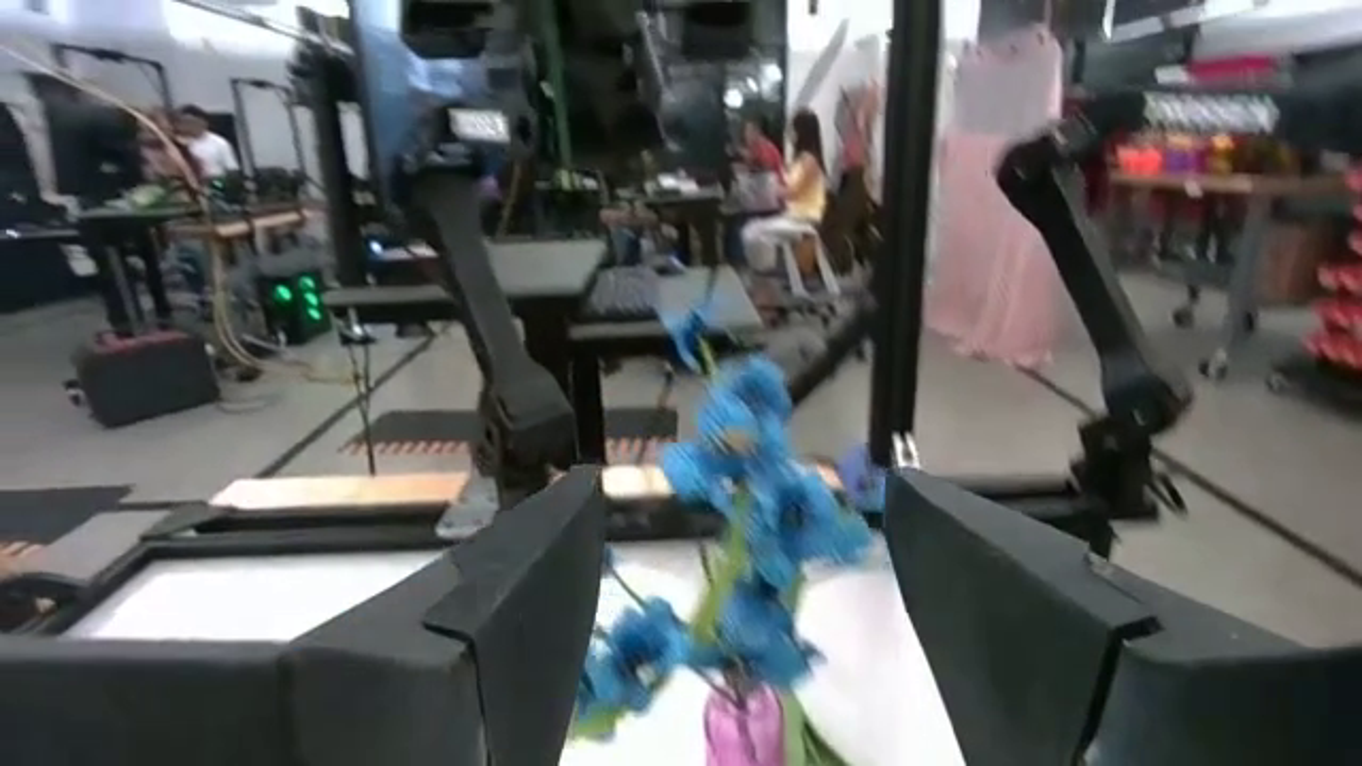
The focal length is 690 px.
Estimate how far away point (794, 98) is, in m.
4.080
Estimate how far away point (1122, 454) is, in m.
0.681
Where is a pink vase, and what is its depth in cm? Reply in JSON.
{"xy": [745, 724], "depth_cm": 36.9}
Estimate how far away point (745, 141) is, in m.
3.886
